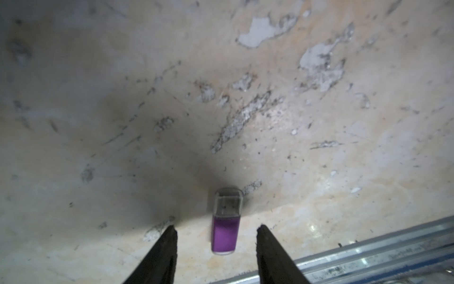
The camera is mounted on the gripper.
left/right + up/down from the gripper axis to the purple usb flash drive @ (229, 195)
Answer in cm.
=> right: 0.4 / up: 2.0
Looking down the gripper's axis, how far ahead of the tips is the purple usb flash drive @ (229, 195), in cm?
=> 0.7
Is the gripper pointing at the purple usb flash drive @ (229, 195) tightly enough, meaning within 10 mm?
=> no
